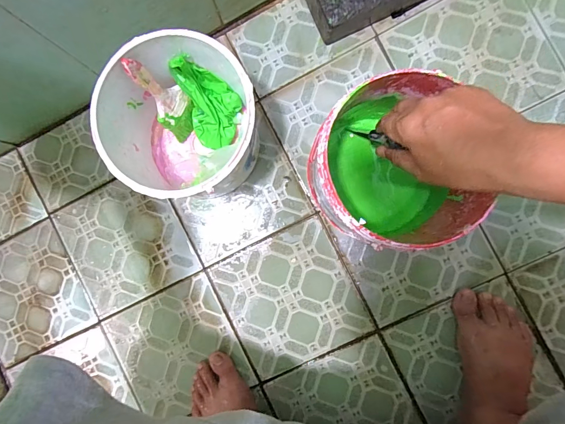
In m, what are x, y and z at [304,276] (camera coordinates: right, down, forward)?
(0.033, 0.103, 0.558)

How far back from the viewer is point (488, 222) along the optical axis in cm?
55.3

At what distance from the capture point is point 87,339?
568 millimetres

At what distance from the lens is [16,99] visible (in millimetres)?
461

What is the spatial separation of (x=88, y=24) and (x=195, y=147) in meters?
0.22

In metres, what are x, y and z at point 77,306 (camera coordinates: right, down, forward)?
(-0.357, 0.164, 0.565)

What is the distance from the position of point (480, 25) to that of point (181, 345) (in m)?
0.69

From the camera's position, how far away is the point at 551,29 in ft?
1.84

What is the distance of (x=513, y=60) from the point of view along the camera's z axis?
1.842 feet

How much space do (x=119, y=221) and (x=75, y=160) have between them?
13.1 centimetres

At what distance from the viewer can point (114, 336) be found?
0.57 m

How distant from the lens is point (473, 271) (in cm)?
55.6

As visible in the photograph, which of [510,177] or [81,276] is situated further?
[81,276]

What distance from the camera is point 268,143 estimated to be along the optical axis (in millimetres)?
557

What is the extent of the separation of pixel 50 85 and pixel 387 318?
615 mm

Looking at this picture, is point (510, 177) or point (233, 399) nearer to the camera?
point (510, 177)

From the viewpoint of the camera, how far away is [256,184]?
55.6cm

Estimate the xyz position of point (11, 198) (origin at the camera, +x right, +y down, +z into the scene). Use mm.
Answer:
(-476, -24, 559)

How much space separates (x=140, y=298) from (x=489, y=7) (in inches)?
28.10

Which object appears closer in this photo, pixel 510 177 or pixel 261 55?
pixel 510 177

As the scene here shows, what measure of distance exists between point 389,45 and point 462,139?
33.8 cm
